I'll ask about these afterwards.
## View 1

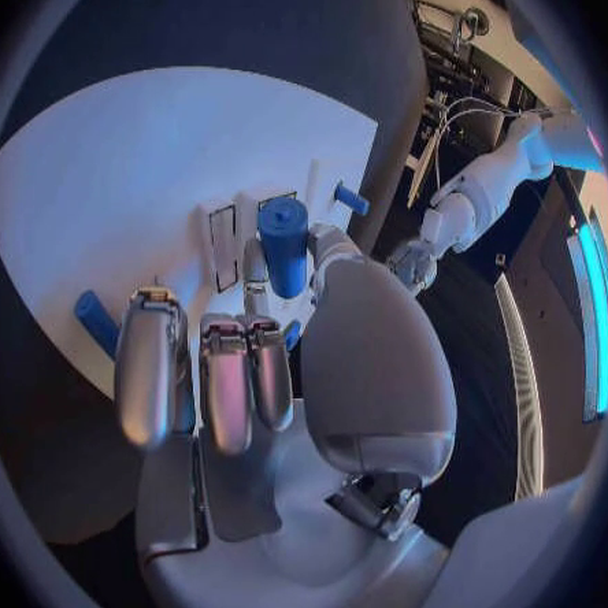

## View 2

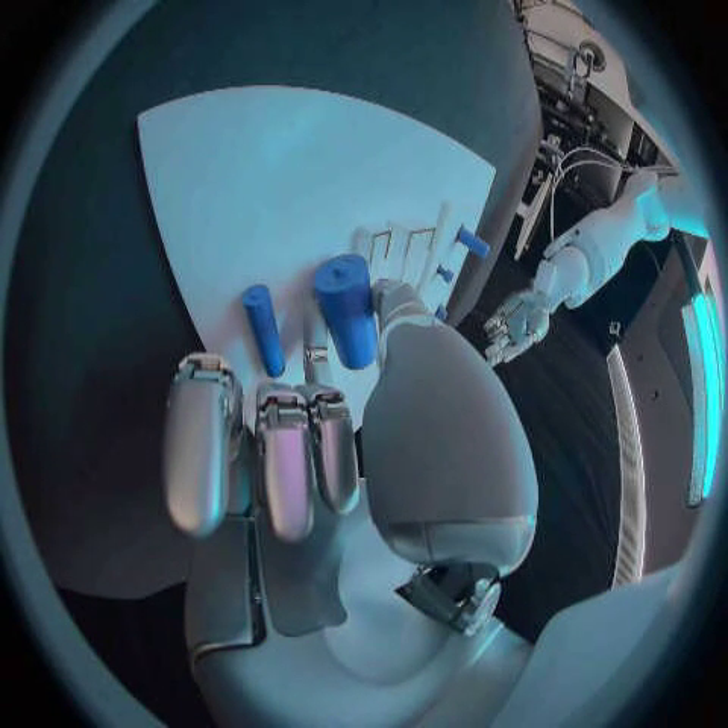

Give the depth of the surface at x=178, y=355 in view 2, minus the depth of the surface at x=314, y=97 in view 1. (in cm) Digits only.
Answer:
-3.5
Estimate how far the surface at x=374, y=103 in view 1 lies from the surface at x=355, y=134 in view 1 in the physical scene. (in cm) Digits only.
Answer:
6.5
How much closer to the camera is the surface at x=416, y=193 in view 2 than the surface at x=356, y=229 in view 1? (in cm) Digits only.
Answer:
25.9
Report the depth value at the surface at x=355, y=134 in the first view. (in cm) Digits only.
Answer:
19.3
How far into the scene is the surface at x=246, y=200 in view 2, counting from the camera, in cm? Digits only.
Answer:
7.2
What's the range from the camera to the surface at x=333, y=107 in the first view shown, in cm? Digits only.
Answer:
13.9
